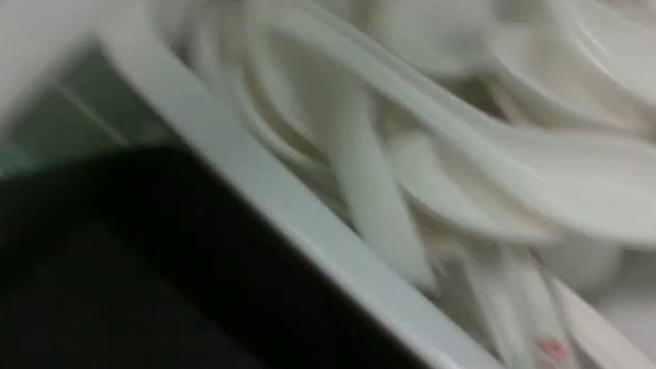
how far away is the point at (464, 71) from the point at (538, 220)
I need it in centimeters. Just the number. 5.5
In three-dimensional space, how far apart are the point at (79, 246) and the point at (233, 222)? I need it in centimeters. Just the number. 5.6
Find the distance between the point at (59, 278) and the camera. I need it in centimeters. Just the number. 34.5
